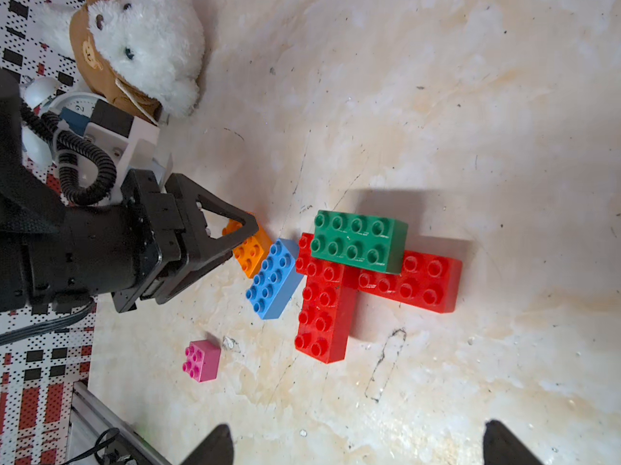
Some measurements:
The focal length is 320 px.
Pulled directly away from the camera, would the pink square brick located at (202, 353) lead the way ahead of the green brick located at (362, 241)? Yes.
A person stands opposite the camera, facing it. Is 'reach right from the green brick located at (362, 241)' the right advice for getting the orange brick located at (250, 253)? Yes.
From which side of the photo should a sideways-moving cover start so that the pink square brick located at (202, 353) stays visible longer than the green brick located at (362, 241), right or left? Right.
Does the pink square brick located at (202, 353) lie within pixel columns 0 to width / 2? Yes.
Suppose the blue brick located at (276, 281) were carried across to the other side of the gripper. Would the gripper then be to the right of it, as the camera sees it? No.
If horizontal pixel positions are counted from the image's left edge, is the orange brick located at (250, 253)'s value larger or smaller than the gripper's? Smaller.
